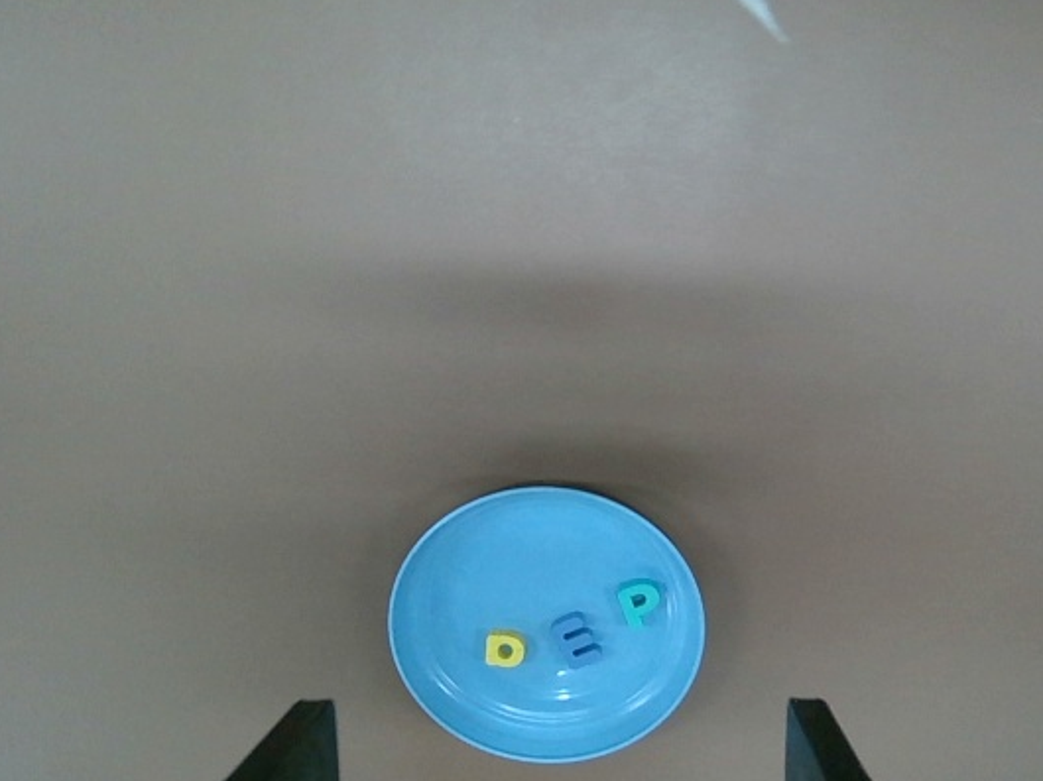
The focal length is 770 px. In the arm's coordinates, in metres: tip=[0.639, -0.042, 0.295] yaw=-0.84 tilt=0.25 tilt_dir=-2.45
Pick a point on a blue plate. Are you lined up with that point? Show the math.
Blue plate: pixel (548, 624)
Where the gripper would land: (597, 364)
Error right in the picture ~ -0.037 m
Error up in the picture ~ -0.171 m
Picture right, in the arm's axes = (cos(yaw), sin(yaw)) = (cos(-0.84), sin(-0.84)) = (0.667, -0.745)
Picture up, in the arm's axes = (-sin(yaw), cos(yaw)) = (0.745, 0.667)
Move = error right * picture right + error up * picture up = -0.037 * (0.667, -0.745) + (-0.171) * (0.745, 0.667) = (-0.152, -0.086) m
New position = tip + move = (0.639, -0.042) + (-0.152, -0.086) = (0.487, -0.128) m
Distance to move = sqrt((-0.152)**2 + (-0.086)**2) = 0.175 m
Lined up (within 0.02 m)? 0.175 >= 0.02, so no
